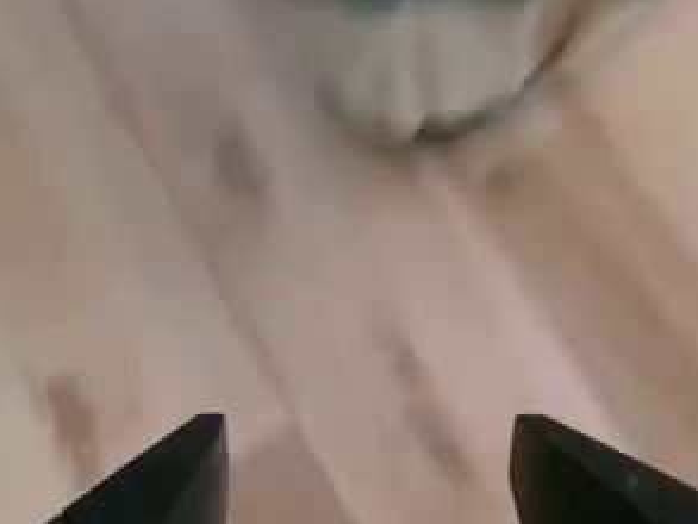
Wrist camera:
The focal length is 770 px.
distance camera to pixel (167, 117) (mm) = 317
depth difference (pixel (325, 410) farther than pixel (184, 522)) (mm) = 195
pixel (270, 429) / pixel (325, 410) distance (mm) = 21
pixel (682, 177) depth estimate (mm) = 270
